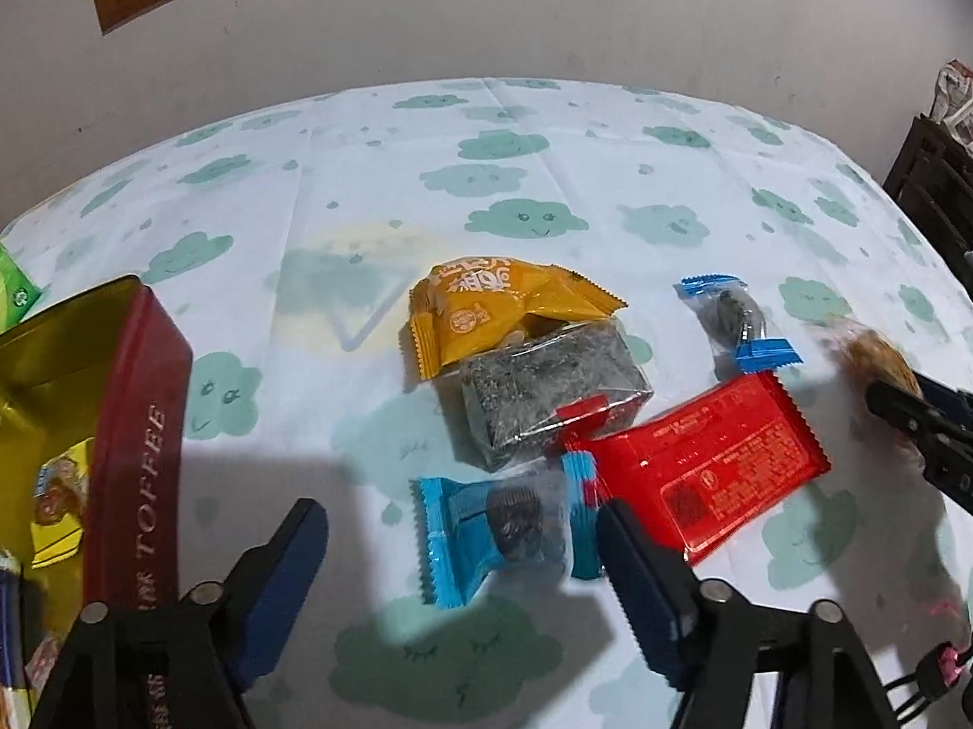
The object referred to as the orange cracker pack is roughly 7.1 centimetres long.
